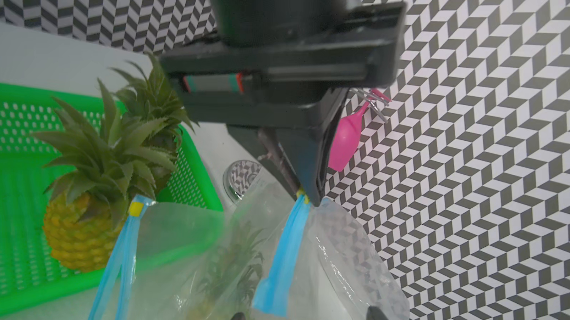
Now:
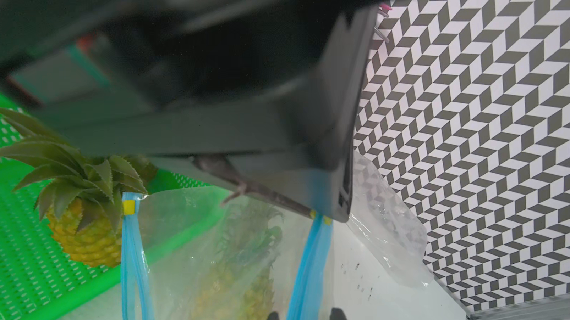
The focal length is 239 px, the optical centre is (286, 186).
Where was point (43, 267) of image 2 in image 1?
[21, 259]
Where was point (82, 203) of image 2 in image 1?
[90, 198]
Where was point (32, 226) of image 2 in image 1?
[25, 216]
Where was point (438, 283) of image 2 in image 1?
out of view
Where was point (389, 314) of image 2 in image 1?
out of view
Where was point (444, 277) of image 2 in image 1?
out of view
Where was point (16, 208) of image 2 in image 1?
[16, 196]
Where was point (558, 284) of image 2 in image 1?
out of view
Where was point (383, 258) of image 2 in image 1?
out of view
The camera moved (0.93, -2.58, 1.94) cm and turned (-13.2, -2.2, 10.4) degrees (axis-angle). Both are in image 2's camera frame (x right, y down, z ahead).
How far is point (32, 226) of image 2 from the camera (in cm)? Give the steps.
In image 1: (25, 216)
Lens distortion: small
Corrected for the turn = (25, 216) rotated by (13.2, 2.2, -10.4) degrees = (54, 204)
Parallax in x = 54 − 32 = 22 px
Pixels from centre = 54 − 286 = -232 px
Depth = (focal length × move right − pixels from centre × move ahead) / parallax = (239 × 0.93 − (-232) × 1.94) / 22 = (222.27 − (-450.08)) / 22 = 672.35 / 22 = 30.6 cm
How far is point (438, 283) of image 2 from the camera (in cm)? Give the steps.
In image 1: out of view, so can't triangulate
Estimated depth ≈ 60.5 cm
